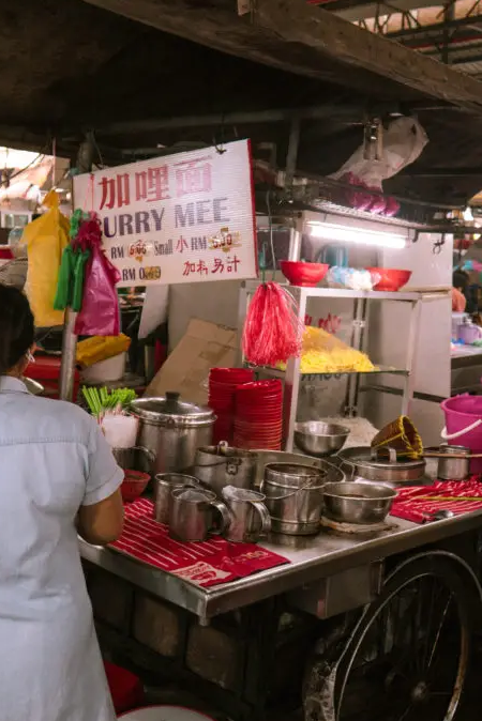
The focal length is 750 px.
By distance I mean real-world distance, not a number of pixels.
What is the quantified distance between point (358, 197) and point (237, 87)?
1548 mm

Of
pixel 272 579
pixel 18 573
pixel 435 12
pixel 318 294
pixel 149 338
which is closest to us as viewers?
pixel 18 573

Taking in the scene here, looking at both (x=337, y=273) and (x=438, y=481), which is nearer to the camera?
(x=438, y=481)

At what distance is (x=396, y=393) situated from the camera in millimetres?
6278

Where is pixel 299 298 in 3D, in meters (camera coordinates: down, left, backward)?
(-0.39, -0.37, -4.70)

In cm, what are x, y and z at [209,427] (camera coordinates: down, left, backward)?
(31, 14, -348)

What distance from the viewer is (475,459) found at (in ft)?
13.5

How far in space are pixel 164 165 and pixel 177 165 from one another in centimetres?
8

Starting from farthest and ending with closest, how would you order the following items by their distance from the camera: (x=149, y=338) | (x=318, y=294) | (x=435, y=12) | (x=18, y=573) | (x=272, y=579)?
(x=435, y=12), (x=149, y=338), (x=318, y=294), (x=272, y=579), (x=18, y=573)

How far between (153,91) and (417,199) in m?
3.27

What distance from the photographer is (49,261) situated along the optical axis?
3670 millimetres

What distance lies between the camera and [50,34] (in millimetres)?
3137

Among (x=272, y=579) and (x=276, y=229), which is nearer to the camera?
(x=272, y=579)

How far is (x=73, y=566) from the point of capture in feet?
7.05

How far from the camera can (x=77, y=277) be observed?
364 centimetres

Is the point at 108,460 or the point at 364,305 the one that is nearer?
the point at 108,460

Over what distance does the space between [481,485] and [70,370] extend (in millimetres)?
2203

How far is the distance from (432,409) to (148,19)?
4.93m

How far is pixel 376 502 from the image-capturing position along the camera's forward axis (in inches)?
121

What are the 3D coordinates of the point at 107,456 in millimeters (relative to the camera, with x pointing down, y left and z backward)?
(269, 376, -2142)

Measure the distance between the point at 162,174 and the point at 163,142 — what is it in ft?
4.46

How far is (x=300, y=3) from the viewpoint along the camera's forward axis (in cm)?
252

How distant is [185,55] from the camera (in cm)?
366
